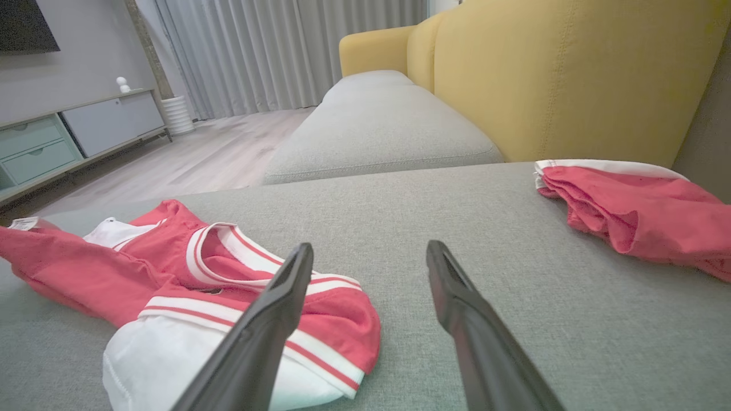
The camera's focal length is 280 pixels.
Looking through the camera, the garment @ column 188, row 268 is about 9.1 inches away.
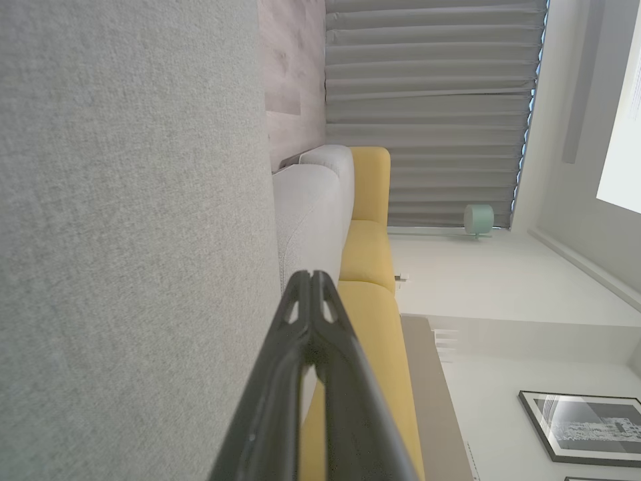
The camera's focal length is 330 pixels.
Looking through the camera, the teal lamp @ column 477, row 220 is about 127.1 inches away.
